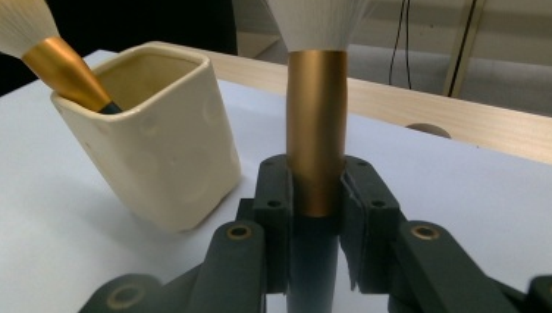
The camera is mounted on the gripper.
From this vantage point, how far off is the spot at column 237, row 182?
Around 262 millimetres.
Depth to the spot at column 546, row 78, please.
Around 1153 millimetres.
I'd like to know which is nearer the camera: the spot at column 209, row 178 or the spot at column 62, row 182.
The spot at column 209, row 178.
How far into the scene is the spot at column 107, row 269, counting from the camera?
Around 226 millimetres.
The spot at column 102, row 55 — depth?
Around 544 millimetres.
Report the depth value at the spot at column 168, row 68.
Around 239 millimetres.
